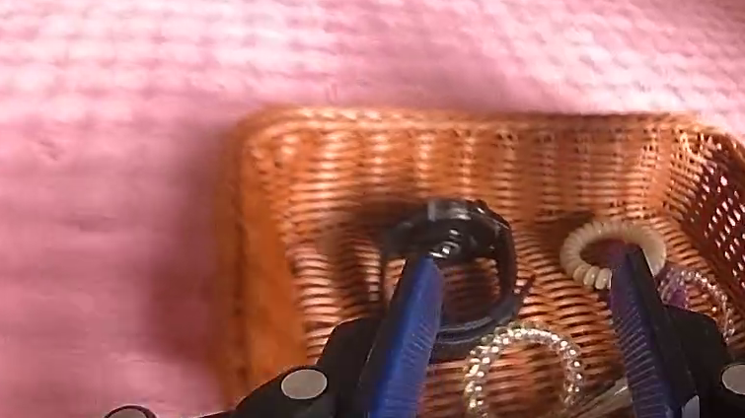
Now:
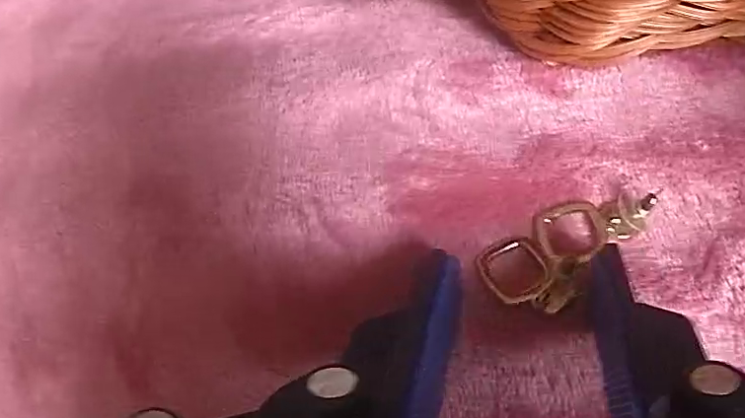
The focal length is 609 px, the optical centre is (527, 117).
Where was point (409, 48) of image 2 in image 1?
out of view
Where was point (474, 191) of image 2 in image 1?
out of view
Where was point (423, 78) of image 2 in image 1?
out of view
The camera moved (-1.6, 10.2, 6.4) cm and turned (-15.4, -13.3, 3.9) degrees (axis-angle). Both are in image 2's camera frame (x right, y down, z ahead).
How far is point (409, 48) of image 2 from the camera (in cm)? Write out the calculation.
In image 1: out of view, so can't triangulate
Depth ≈ 16.3 cm
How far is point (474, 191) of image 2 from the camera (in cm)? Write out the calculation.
In image 1: out of view, so can't triangulate
Depth ≈ 13.7 cm
